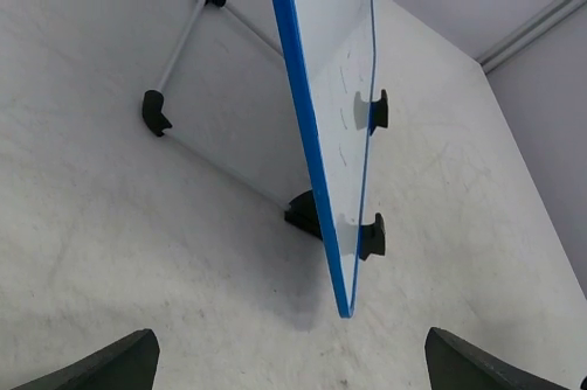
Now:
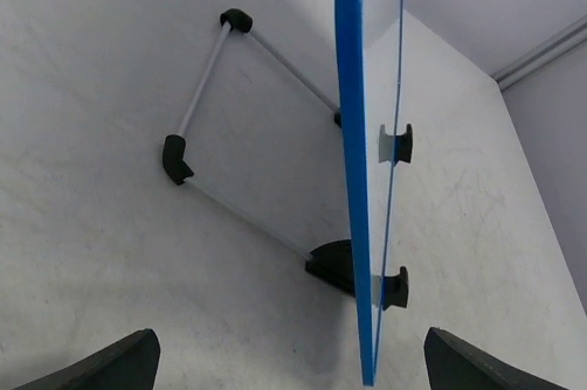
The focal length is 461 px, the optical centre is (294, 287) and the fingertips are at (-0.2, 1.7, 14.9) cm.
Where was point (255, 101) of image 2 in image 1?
[231, 67]
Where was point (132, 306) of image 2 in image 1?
[116, 238]
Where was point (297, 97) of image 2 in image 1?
[273, 66]
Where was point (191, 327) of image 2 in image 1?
[173, 260]
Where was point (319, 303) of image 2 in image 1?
[299, 249]
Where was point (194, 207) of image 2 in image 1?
[174, 156]
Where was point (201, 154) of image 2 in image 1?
[179, 111]
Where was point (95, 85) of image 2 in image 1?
[78, 47]
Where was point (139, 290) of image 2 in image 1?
[122, 224]
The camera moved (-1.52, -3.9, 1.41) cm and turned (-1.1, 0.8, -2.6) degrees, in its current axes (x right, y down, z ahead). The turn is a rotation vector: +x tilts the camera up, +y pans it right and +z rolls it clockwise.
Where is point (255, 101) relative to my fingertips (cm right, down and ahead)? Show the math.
Same point in image 1: (231, 67)
Lens distortion: small
Without the rotation = (231, 67) rotated by (1.1, -0.8, 2.6) degrees = (234, 53)
Disparity in y = 53 - 101 = -48 px
Pixels from centre = 53 - 287 = -234 px
Depth = (focal length * move down - pixels from centre * move ahead) / disparity = (461 * (-3.9) - (-234) * 1.41) / (-48) = (-1797.9 - (-329.94)) / (-48) = -1467.96 / (-48) = 30.6 cm
Right of the camera: about -2.6 cm
Down from the camera: about -12.5 cm
From the fingertips = (right, down, depth) - fingertips = (-2.6, -12.5, 30.6) - (-0.2, 1.7, 14.9) = (-2.4, -14.2, 15.7) cm
Is that point where the fingertips would close? no
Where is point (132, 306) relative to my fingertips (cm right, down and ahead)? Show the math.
Same point in image 1: (116, 238)
Lens distortion: small
Without the rotation = (116, 238) rotated by (1.1, -0.8, 2.6) degrees = (111, 220)
Disparity in y = 220 - 306 = -86 px
Pixels from centre = 220 - 287 = -67 px
Depth = (focal length * move down - pixels from centre * move ahead) / disparity = (461 * (-3.9) - (-67) * 1.41) / (-86) = (-1797.9 - (-94.47)) / (-86) = -1703.43 / (-86) = 19.8 cm
Right of the camera = (x - centre x) * depth / focal length = (132 - 294) * 19.8 / 461 = -7.0 cm
Down from the camera = (y - centre y) * depth / focal length = (306 - 287) * 19.8 / 461 = 0.8 cm
From the fingertips = (right, down, depth) - fingertips = (-7.0, 0.8, 19.8) - (-0.2, 1.7, 14.9) = (-6.8, -0.9, 4.9) cm
Is that point where the fingertips would close? no
